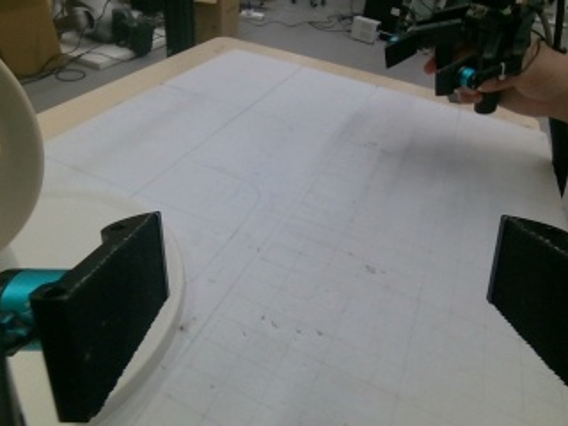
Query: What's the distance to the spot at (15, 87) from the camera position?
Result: 14.2 centimetres
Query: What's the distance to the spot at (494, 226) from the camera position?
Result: 36.0 centimetres
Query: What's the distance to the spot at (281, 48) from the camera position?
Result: 253.7 centimetres
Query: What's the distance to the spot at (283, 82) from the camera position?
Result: 56.6 centimetres
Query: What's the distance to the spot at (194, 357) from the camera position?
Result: 23.1 centimetres
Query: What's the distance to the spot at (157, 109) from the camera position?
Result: 46.4 centimetres
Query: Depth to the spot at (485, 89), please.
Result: 39.5 centimetres
